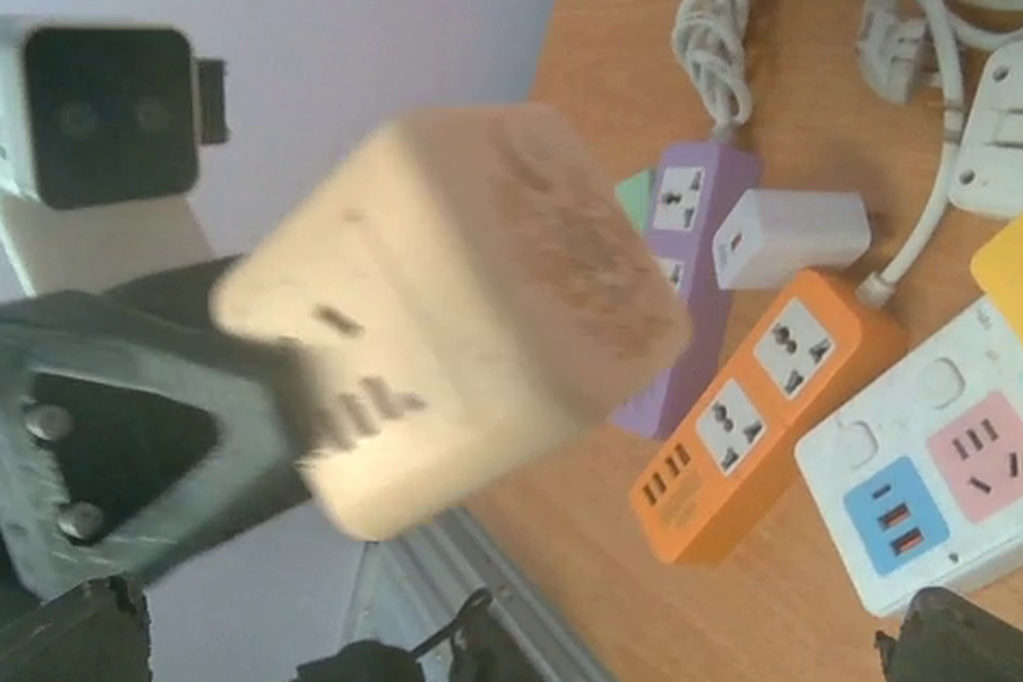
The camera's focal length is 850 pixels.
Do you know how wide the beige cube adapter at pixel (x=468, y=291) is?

6.3 centimetres, roughly.

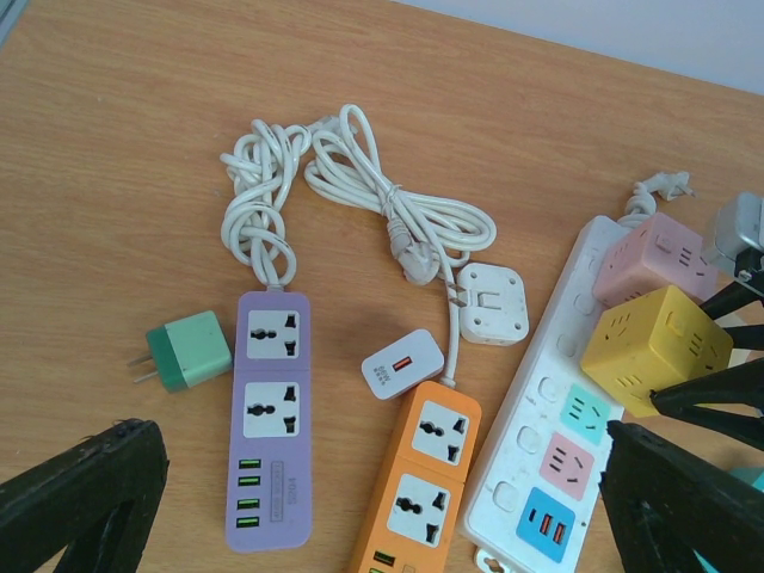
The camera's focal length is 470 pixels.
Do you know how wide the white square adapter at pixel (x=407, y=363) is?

3.0 centimetres, roughly.

